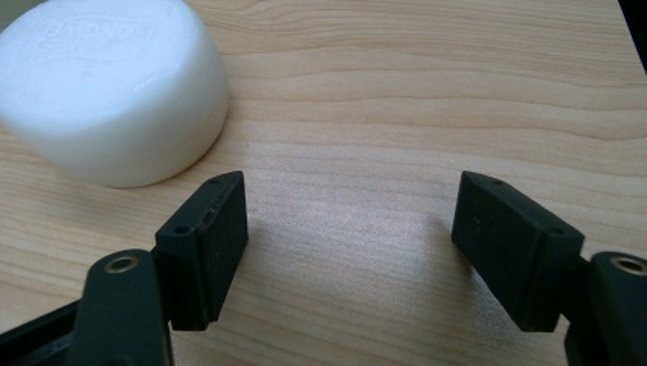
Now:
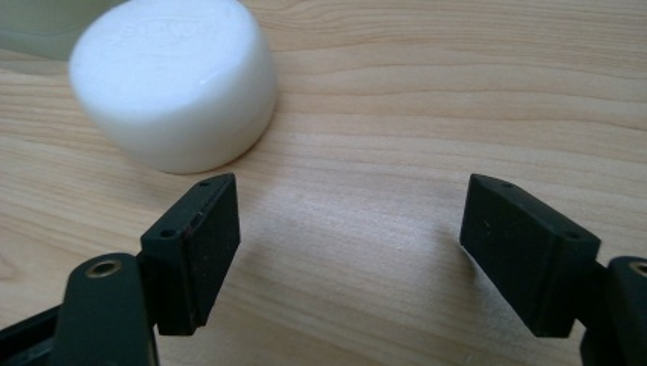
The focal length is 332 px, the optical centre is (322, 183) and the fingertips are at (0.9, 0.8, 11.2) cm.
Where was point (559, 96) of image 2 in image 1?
[520, 104]
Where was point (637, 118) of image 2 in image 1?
[594, 126]
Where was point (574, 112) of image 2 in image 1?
[534, 120]
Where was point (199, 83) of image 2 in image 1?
[136, 88]
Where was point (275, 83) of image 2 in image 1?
[226, 87]
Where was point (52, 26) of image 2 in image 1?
out of view
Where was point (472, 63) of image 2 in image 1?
[434, 68]
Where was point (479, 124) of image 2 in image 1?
[441, 132]
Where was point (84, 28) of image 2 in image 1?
[6, 27]
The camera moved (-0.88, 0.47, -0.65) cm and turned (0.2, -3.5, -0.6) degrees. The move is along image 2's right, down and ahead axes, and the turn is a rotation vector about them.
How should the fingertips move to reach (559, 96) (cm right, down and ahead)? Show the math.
Same point in image 1: (520, 104)
Lens distortion: small
With the camera's turn undone = (520, 104) rotated by (-0.2, 3.5, 0.6) degrees = (549, 104)
Shift in x = 549 − 559 = -10 px
Pixels from centre = 549 − 322 = 227 px
Depth = (focal length × move right − pixels from centre × move ahead) / shift = (332 × (-0.88) − 227 × (-0.65)) / (-10) = (-292.16 − (-147.55)) / (-10) = -144.61 / (-10) = 14.5 cm
Right of the camera = (x − centre x) × depth / focal length = (559 − 322) × 14.5 / 332 = 10.4 cm
Down from the camera = (y − centre y) × depth / focal length = (96 − 183) × 14.5 / 332 = -3.8 cm
From the fingertips = (right, down, depth) − fingertips = (10.4, -3.8, 14.5) − (0.9, 0.8, 11.2) = (9.5, -4.6, 3.3) cm
Between the fingers? no
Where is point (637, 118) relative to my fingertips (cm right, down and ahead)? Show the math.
Same point in image 1: (594, 126)
Lens distortion: small
With the camera's turn undone = (594, 126) rotated by (-0.2, 3.5, 0.6) degrees = (630, 127)
Shift in y = 127 − 118 = 9 px, too small to triangulate
Estimated depth ≈ 12.7 cm
Right of the camera = (x − centre x) × depth / focal length = (637 − 322) × 12.7 / 332 = 12.0 cm
Down from the camera = (y − centre y) × depth / focal length = (118 − 183) × 12.7 / 332 = -2.5 cm
From the fingertips = (right, down, depth) − fingertips = (12.0, -2.5, 12.7) − (0.9, 0.8, 11.2) = (11.1, -3.3, 1.5) cm
Between the fingers? no
